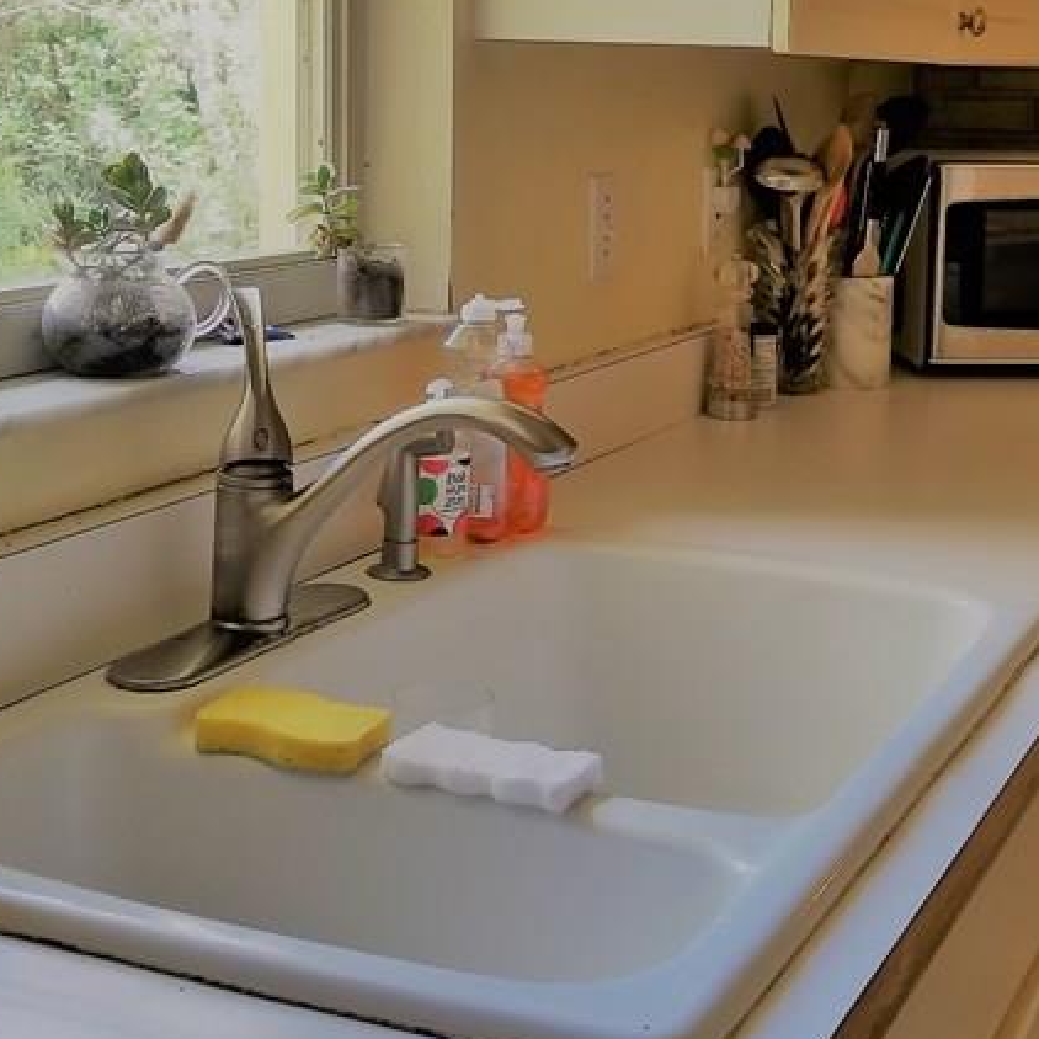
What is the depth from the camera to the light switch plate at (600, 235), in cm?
209.5
